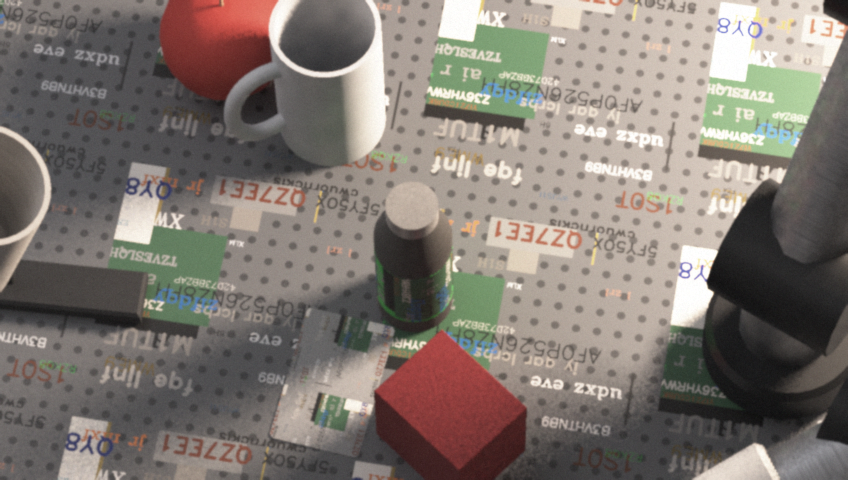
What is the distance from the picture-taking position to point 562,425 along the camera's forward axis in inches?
79.04

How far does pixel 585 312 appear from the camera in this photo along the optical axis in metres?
2.038

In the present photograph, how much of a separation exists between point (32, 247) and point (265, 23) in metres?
0.194

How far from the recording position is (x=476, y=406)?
194.2 centimetres

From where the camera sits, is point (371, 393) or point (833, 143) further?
point (371, 393)

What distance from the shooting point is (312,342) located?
6.664 ft

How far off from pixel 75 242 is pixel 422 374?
0.248m

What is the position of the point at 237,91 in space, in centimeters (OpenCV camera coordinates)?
(-10.9, -8.7, 200.0)

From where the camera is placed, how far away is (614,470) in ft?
6.546

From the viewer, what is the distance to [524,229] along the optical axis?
2.062m

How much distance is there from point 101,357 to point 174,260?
2.97 inches

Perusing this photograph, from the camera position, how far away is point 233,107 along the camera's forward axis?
2009mm

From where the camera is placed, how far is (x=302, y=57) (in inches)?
81.71

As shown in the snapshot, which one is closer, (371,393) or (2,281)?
(2,281)

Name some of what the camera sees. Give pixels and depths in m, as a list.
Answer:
- card (332,382): 2.020 m
- bottle (413,259): 1.949 m

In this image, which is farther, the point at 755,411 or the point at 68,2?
the point at 68,2

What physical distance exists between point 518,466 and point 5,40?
42.3 cm

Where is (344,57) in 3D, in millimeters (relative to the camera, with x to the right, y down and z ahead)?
(-48, -111, 2084)
